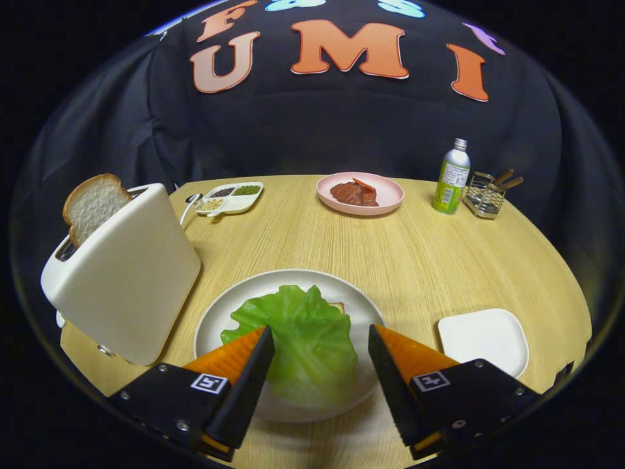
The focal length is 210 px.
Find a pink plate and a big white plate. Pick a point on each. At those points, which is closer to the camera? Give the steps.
Pink plate: pixel (385, 198), depth ≈ 48.7 cm
Big white plate: pixel (211, 326), depth ≈ 19.9 cm
Depths: 19.9 < 48.7
Closer: big white plate
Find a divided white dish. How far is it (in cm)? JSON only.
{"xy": [232, 198], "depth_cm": 47.4}
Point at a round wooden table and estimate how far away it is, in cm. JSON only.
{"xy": [420, 261], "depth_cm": 31.9}
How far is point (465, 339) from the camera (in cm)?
18.3
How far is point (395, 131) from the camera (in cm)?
57.3
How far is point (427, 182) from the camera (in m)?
0.606
